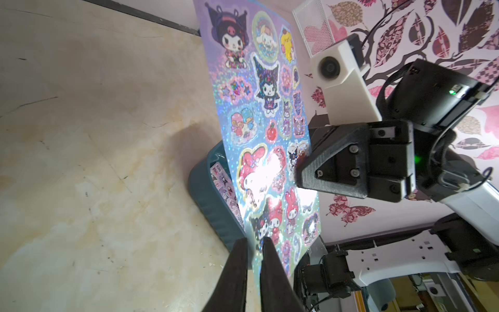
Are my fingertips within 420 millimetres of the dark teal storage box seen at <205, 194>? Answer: Yes.
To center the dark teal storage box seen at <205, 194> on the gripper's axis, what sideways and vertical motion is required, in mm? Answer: 73 millimetres left, 97 millimetres down.
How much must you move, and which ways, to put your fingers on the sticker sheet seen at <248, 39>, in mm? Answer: 2 millimetres left, 95 millimetres up, 51 millimetres forward.
